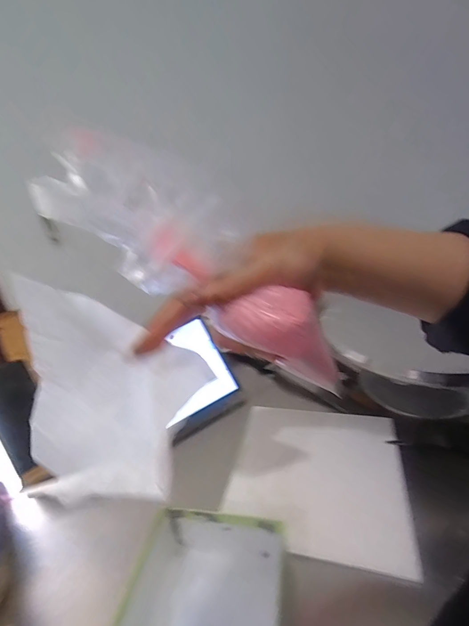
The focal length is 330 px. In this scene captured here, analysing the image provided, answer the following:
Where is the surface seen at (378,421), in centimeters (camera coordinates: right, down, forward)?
(21.7, 16.3, 49.1)

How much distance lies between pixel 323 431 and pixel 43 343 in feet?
1.27

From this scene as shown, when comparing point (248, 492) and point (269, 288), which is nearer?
point (269, 288)

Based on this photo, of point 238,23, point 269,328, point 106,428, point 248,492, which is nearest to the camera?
point 269,328

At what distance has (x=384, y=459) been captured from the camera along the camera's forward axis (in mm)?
439

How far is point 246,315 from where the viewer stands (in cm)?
22.1

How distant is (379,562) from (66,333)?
378 millimetres

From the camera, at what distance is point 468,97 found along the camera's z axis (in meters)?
0.18

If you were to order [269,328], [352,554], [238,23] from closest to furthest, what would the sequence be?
[269,328] → [238,23] → [352,554]

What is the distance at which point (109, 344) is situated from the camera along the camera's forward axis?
0.23 m

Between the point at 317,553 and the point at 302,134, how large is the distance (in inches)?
18.03

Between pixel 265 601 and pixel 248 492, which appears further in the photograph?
pixel 248 492

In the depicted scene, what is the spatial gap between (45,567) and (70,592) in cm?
4.3

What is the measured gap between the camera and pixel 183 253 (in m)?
0.22

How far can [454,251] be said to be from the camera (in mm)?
265

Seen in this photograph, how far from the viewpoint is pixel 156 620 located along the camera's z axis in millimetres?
314

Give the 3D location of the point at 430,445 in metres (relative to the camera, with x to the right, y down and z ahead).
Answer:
(0.267, 0.179, 0.446)

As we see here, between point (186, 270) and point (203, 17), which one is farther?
point (203, 17)

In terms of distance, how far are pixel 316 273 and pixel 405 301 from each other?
96 millimetres

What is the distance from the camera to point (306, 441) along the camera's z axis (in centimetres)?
47.0

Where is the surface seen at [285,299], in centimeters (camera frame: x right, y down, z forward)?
(3.4, -0.9, 22.3)

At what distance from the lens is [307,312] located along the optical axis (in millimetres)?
227

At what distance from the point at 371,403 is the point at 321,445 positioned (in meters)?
0.12
